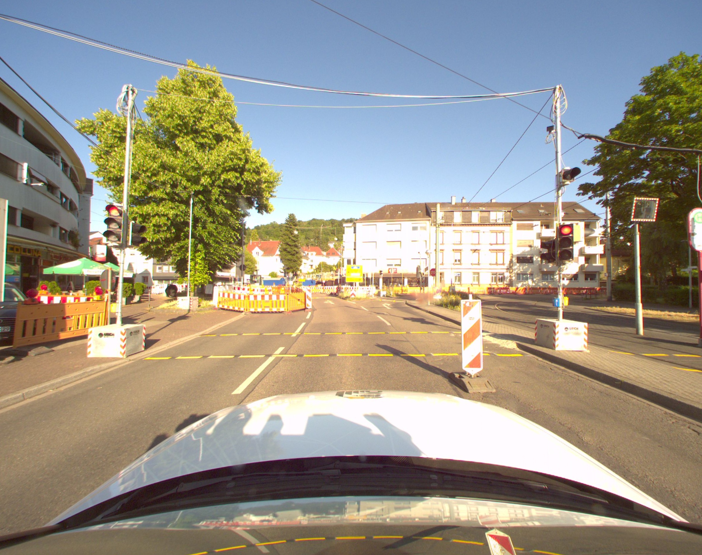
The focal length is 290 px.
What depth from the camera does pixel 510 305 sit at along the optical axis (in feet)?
69.6

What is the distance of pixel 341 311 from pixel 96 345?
10.7m

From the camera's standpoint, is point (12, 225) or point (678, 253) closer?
point (12, 225)

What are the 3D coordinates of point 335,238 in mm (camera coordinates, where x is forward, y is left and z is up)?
(43928, 2301, 5814)

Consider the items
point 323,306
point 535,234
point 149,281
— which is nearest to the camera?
point 323,306

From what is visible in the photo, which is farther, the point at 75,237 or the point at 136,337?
the point at 75,237

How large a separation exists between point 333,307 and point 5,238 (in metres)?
15.0

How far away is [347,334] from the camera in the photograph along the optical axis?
28.5 feet

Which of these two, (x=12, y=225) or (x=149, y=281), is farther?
(x=149, y=281)

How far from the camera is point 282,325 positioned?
35.3 feet

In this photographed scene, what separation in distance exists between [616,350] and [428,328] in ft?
15.7

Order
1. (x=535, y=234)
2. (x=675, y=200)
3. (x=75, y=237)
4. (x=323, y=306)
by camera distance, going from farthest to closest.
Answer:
(x=535, y=234)
(x=75, y=237)
(x=323, y=306)
(x=675, y=200)

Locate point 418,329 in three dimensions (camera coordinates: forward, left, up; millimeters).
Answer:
(9325, -2225, -1701)

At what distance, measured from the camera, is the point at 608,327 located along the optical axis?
10575 mm

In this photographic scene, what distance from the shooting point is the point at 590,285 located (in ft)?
149

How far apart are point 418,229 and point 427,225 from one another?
56.2 inches

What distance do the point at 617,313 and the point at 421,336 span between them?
1479 cm

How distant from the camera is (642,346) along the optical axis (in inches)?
289

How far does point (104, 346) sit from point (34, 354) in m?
1.53

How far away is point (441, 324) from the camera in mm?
10608

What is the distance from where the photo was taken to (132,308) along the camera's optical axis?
16454mm

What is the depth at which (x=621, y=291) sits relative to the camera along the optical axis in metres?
24.2

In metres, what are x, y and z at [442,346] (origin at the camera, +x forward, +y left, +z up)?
(6.81, -2.21, -1.65)
